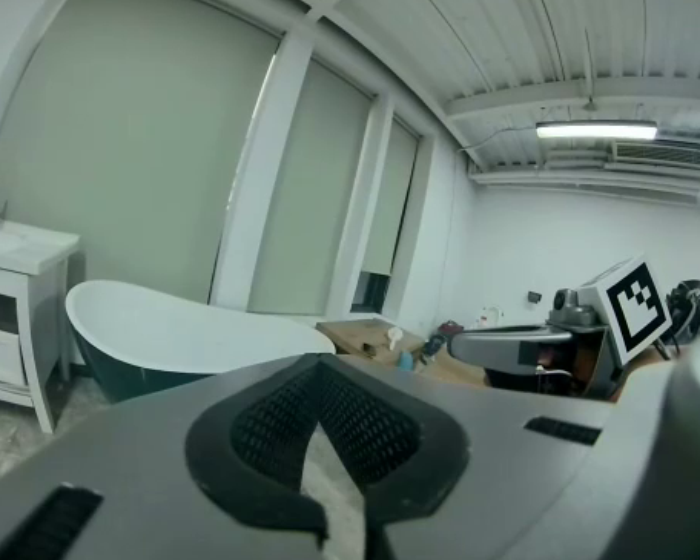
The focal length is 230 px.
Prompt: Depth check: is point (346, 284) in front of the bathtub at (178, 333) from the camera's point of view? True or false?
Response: False

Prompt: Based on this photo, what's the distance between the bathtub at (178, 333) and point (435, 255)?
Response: 8.6 ft

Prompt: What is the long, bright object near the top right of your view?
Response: It is a ceiling light that is switched on.

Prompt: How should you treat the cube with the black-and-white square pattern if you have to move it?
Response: Hold it by its edges and avoid covering or scratching the printed pattern, so cameras can still read it.

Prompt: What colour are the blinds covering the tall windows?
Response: The blinds are a pale grey-green.

